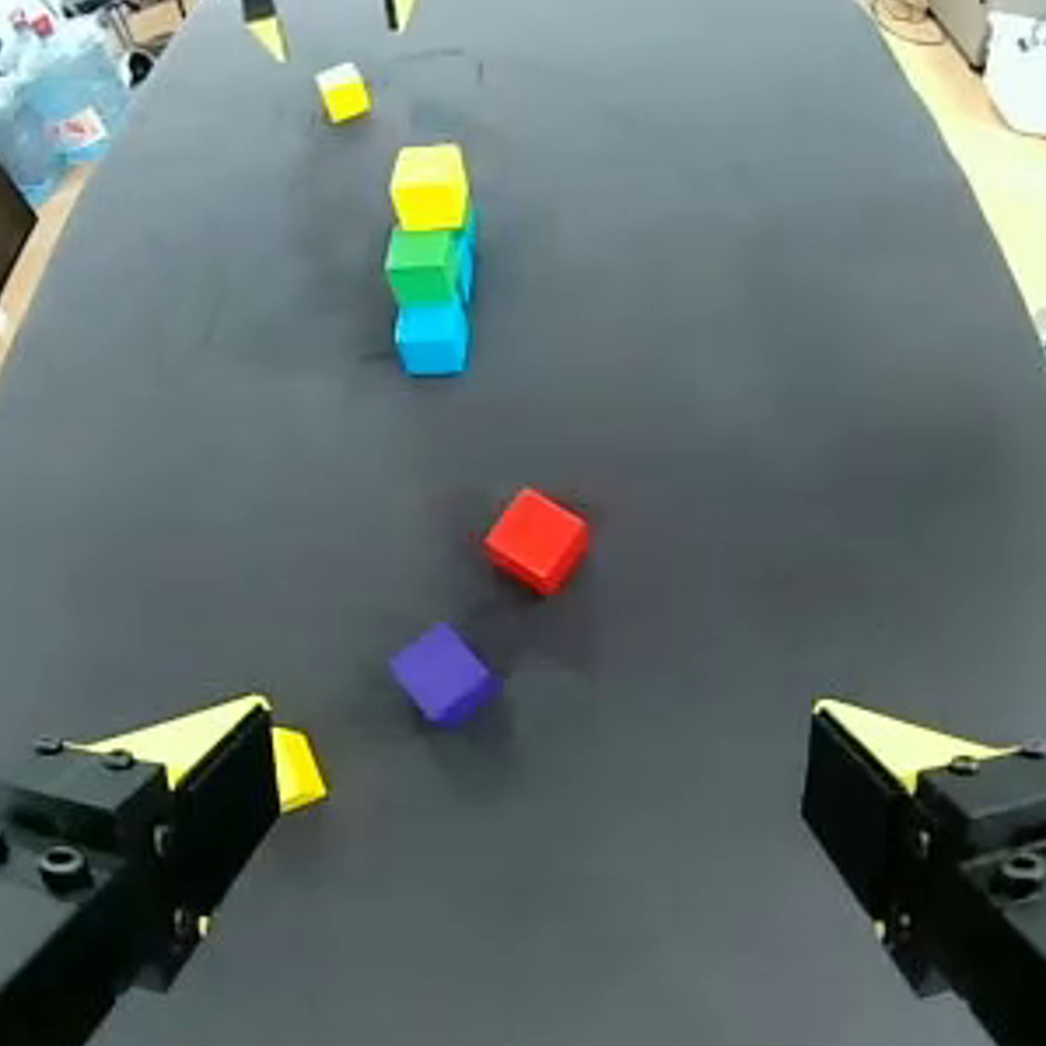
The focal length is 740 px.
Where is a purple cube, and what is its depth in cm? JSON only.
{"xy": [439, 669], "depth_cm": 28.0}
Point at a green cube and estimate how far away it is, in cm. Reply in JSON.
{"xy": [421, 253], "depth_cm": 34.3}
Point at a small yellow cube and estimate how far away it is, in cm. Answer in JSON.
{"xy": [344, 92], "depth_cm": 48.9}
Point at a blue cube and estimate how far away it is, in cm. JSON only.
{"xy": [428, 330], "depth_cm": 35.9}
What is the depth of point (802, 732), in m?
0.280
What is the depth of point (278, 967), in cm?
24.5
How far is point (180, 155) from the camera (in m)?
0.513
